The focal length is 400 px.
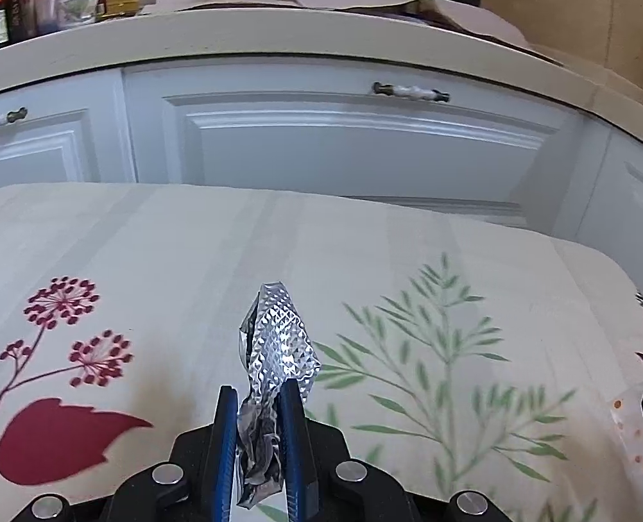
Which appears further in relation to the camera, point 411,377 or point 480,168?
point 480,168

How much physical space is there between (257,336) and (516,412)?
0.515ft

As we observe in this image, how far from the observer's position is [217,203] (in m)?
0.35

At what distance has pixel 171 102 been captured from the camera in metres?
0.47

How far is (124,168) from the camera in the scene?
493 mm

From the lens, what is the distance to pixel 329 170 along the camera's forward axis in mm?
579

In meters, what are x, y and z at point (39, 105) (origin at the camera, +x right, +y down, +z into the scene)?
(-0.363, -0.223, 0.398)

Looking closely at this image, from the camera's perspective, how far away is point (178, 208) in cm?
33.7

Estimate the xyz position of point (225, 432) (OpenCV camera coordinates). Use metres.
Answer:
(-0.023, 0.042, 0.088)

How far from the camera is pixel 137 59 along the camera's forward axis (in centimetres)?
40.8

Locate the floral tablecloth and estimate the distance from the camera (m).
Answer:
(99, 254), 0.270 m

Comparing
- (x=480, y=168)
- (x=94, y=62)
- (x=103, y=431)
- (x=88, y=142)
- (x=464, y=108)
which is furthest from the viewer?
(x=480, y=168)

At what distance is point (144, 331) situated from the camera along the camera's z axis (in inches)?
8.29

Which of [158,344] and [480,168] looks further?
[480,168]

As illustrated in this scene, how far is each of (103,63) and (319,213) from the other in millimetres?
342

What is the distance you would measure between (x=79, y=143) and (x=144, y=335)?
39.1 centimetres

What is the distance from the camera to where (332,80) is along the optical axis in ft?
1.64

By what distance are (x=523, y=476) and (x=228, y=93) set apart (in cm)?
51.0
